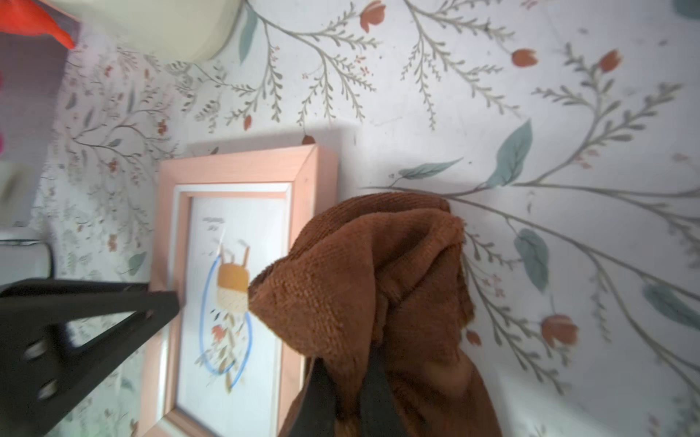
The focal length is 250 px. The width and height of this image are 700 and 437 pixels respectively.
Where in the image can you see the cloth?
(377, 283)

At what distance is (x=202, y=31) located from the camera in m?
0.170

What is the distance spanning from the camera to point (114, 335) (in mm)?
151

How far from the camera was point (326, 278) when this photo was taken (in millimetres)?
76

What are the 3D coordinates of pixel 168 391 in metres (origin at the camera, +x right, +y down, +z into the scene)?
(-0.132, 0.122, 0.180)

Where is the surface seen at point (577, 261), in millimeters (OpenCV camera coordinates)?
(89, 17, 94)

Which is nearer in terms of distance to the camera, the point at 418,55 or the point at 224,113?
the point at 418,55

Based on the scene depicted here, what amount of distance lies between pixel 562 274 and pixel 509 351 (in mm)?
36

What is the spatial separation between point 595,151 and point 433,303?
82mm

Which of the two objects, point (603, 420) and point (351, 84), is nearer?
point (603, 420)

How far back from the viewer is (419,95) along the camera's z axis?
0.123m

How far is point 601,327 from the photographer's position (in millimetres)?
90

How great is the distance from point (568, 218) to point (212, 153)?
21.9cm

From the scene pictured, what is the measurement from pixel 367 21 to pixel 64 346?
23.4 centimetres

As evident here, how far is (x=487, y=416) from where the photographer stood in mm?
98

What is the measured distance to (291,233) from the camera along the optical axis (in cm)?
13.5

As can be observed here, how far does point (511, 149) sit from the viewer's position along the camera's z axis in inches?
4.13

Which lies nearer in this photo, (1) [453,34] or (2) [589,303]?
(2) [589,303]
